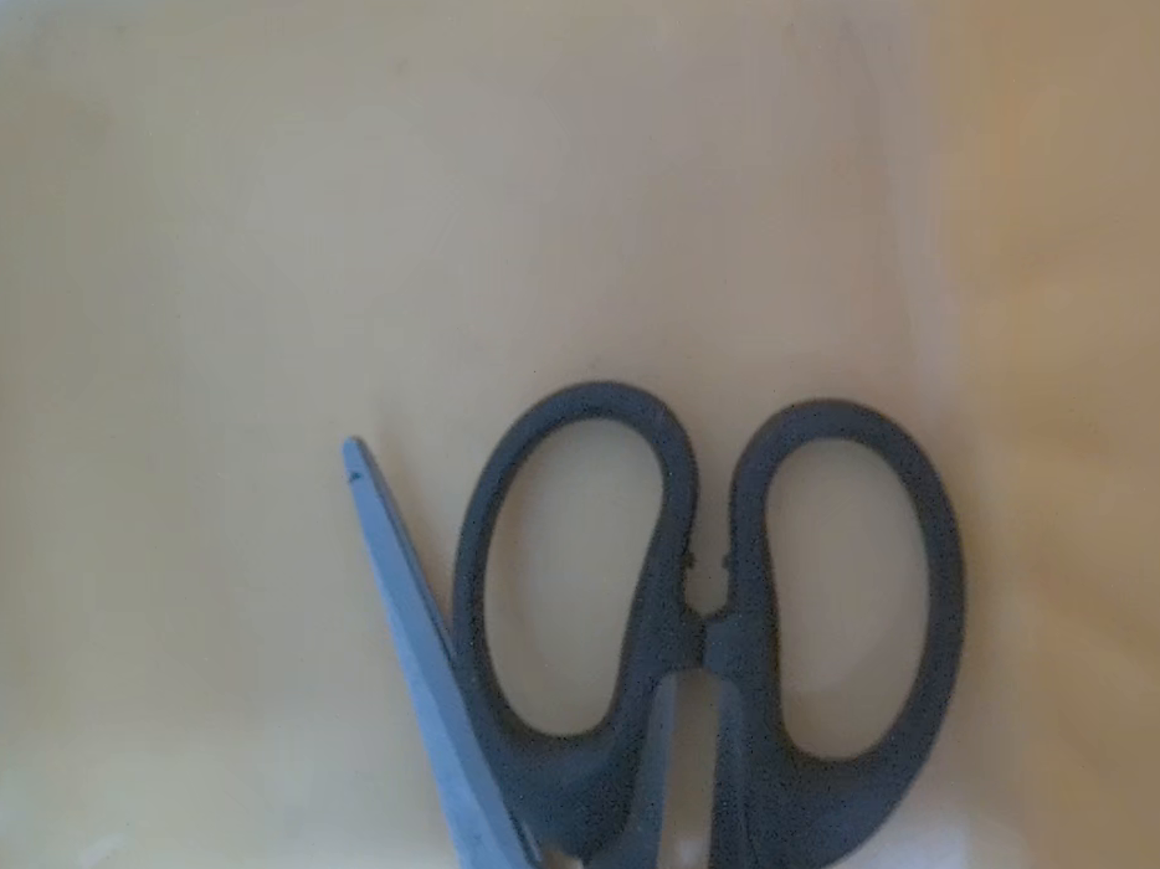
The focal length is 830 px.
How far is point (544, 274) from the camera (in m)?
0.098
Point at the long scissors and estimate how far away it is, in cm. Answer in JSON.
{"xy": [573, 792], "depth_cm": 10.4}
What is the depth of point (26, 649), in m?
0.114
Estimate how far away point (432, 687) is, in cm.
10.6
